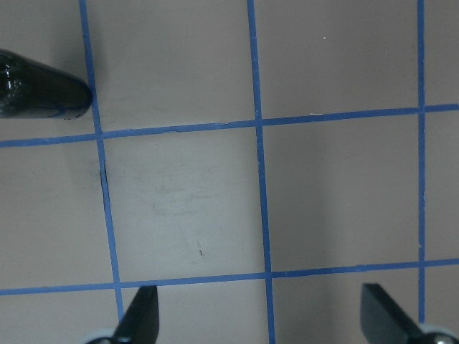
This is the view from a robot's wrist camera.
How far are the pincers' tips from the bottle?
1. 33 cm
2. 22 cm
1

